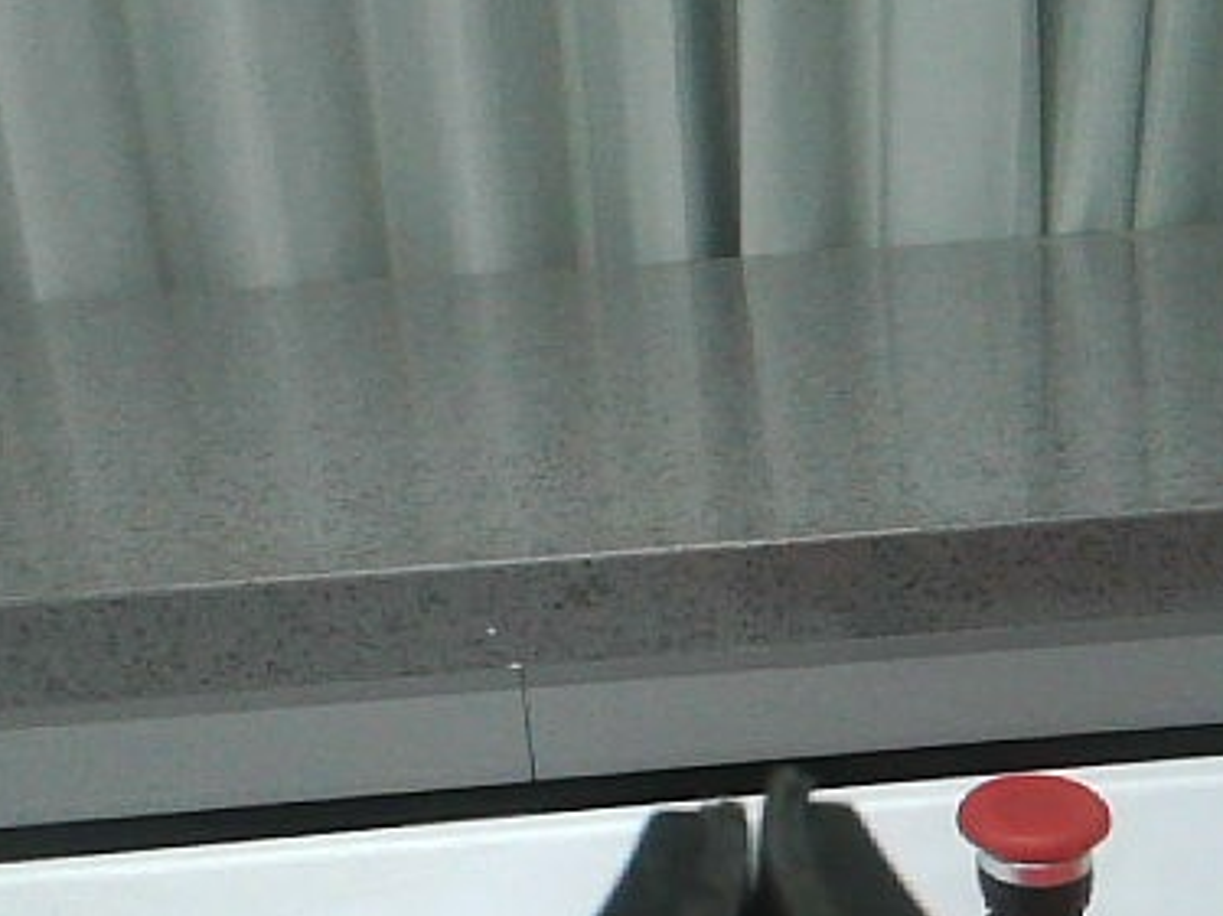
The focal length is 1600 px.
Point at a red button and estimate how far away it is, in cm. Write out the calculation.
Position in the image: (1019, 816)
Opposite edges: (960, 819), (1110, 819)
Apparent size = 1110 - 960 = 150 px
Real size ≈ 3.7 cm
Distance from the camera = focal length * real size / apparent size = 1600 * 3.7 / 150 = 39.5 cm
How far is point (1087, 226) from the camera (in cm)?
109.2
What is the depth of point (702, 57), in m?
1.060
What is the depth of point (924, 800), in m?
0.567
